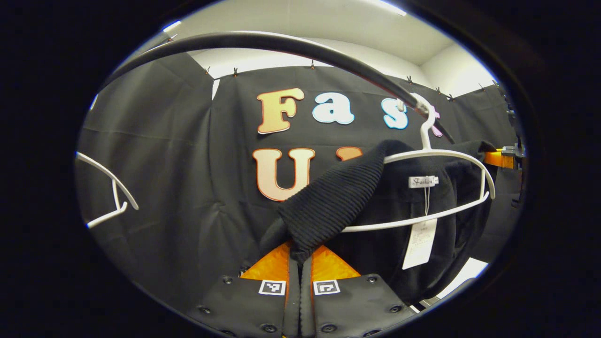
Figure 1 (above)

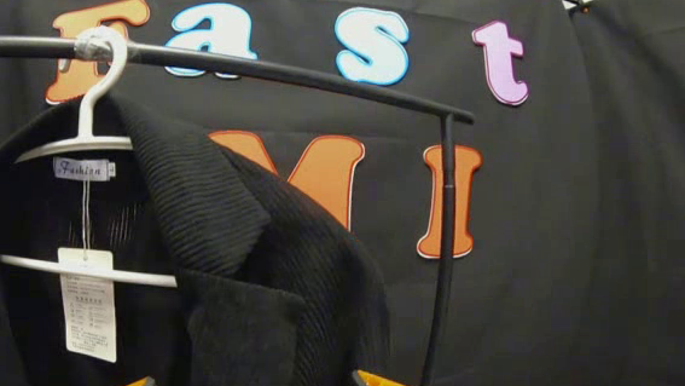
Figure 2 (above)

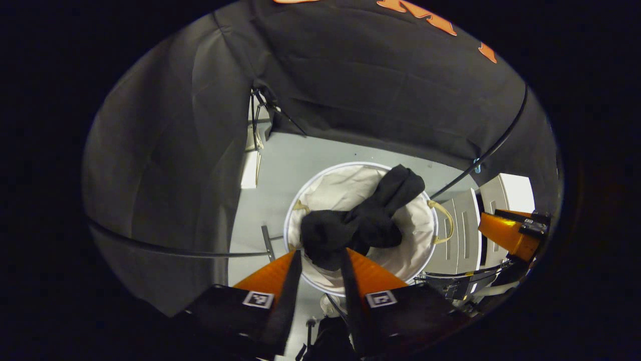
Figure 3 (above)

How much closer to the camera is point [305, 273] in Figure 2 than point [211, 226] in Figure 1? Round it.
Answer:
48 cm
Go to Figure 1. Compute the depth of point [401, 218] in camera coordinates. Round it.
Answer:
approx. 13 cm
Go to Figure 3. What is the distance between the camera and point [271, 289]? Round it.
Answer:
approx. 7 cm
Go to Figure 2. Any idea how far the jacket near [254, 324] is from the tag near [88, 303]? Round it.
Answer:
approx. 16 cm
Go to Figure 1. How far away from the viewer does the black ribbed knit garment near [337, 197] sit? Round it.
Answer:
approx. 12 cm
